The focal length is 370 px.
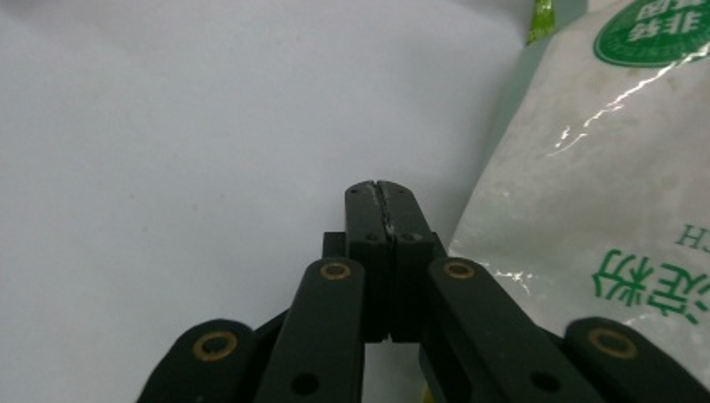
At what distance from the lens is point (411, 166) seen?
0.376 feet

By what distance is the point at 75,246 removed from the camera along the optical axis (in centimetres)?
12.4

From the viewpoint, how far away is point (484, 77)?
0.393 ft

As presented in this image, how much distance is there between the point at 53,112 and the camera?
14.2 cm

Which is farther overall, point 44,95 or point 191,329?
point 44,95

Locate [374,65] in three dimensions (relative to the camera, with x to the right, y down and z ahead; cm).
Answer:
(0.7, -4.7, 12.7)

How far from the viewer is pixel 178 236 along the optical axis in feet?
0.391

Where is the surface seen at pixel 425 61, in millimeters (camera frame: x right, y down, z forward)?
(24, -47, 124)

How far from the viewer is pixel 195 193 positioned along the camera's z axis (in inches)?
4.83

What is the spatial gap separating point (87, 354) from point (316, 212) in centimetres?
8.4

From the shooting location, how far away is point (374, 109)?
122mm

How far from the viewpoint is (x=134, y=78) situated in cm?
14.0

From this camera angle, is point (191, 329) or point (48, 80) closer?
point (191, 329)

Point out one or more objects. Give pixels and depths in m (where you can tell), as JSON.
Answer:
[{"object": "pale counter", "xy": [166, 126], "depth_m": 0.132}, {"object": "white pouch", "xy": [589, 183]}]

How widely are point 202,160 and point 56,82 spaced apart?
77 mm

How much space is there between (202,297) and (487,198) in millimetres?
88

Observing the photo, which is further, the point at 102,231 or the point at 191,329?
the point at 102,231

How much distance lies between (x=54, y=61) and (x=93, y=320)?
108mm
